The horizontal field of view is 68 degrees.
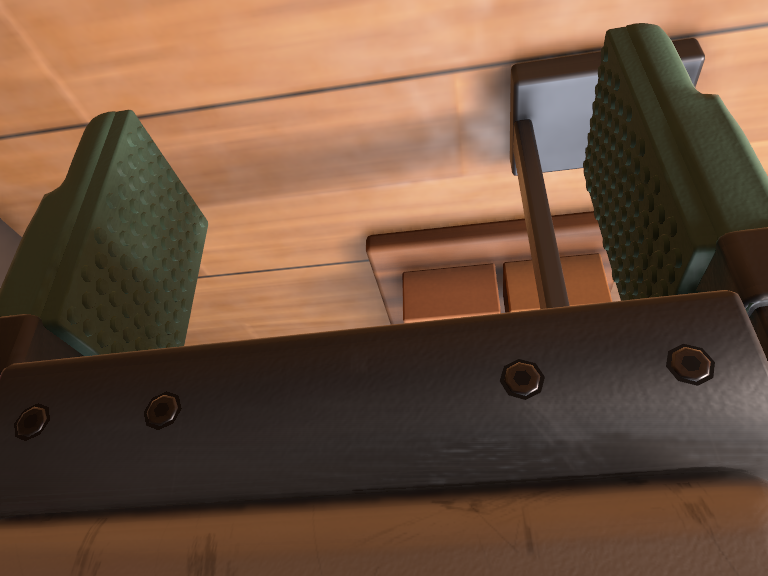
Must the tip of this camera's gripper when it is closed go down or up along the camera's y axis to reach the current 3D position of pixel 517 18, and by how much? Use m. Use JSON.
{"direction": "up", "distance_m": 0.195}

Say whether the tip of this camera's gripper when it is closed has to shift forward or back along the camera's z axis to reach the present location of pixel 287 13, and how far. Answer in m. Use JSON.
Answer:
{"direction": "forward", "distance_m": 0.348}

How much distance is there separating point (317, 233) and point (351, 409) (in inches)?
26.33

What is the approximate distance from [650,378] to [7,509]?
0.245 ft

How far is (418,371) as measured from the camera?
66mm

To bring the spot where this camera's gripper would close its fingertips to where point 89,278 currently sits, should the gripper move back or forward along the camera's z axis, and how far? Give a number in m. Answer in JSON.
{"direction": "back", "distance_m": 0.030}

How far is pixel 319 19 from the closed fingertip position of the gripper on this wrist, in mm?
406

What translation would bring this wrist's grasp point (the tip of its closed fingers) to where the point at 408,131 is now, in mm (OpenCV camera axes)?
(28, -128, 455)

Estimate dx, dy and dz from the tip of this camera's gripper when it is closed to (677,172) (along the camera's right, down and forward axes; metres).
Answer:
(0.046, 0.016, -0.043)

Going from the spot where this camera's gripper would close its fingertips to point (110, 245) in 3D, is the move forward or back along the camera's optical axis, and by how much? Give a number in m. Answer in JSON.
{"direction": "back", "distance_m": 0.022}

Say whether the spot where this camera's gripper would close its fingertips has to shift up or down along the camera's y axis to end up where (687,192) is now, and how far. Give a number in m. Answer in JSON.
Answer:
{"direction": "down", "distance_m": 0.019}

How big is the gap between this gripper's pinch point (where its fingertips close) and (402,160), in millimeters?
501

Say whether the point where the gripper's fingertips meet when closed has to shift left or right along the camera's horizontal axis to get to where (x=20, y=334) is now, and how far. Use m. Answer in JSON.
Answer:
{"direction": "left", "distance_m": 0.054}

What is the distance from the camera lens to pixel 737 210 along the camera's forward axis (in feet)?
0.25

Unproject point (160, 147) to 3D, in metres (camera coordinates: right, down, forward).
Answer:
(-0.238, -0.150, 0.602)

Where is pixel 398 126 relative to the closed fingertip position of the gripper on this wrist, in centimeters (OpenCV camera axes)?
(1.7, -13.2, 44.9)

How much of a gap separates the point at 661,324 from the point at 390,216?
638 millimetres

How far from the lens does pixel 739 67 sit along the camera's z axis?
0.52 meters

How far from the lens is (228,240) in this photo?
73.6cm

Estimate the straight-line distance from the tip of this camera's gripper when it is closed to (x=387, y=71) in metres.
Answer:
0.43
